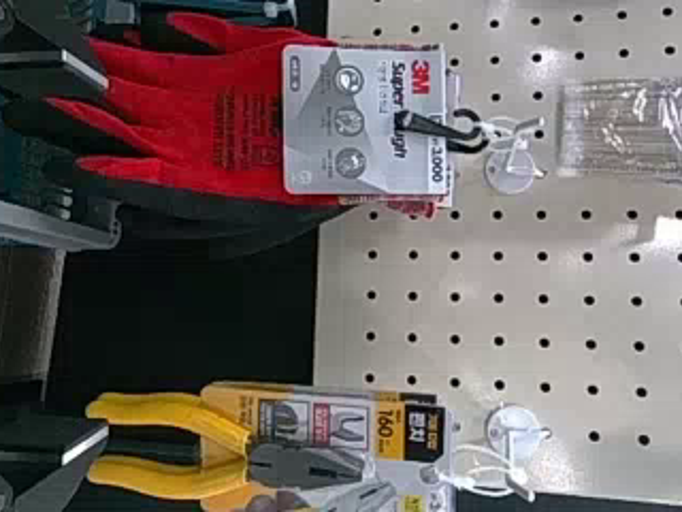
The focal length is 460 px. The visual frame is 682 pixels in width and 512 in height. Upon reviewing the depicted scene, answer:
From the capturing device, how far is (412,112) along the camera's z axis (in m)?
0.230

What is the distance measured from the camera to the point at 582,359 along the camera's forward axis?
0.294m

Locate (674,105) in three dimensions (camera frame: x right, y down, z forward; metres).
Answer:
(0.159, -0.072, 0.223)

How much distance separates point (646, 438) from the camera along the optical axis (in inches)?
11.31

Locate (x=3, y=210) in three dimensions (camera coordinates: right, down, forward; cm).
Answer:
(-14.5, -2.0, 19.2)

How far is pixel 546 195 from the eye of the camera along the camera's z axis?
1.011ft

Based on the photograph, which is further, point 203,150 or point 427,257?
point 427,257

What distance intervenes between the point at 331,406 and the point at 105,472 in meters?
0.130

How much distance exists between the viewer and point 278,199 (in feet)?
0.747

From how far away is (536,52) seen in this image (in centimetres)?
32.3

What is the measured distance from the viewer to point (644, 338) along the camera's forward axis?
0.956 ft

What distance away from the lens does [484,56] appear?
327 millimetres

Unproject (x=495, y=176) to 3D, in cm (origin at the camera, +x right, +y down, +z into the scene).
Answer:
(10.2, -5.3, 31.1)

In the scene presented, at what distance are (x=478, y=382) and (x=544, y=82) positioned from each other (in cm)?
20.8

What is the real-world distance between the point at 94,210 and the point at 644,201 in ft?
1.116

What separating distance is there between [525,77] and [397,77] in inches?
5.42

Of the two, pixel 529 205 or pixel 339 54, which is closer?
pixel 339 54

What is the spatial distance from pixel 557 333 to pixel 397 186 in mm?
153

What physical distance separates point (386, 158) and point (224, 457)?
0.173 metres

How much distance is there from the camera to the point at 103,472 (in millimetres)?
245

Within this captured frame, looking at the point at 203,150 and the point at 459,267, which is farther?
the point at 459,267
